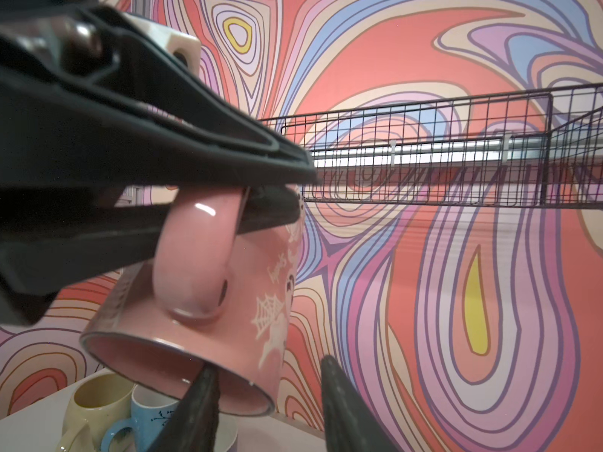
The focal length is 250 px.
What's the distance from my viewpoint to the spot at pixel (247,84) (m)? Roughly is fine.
0.57 m

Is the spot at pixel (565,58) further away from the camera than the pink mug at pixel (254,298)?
Yes

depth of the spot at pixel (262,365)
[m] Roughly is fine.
0.09 m

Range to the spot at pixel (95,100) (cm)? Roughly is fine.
4 cm

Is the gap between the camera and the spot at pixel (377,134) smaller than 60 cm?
Yes

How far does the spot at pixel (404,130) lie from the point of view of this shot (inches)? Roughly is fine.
18 in

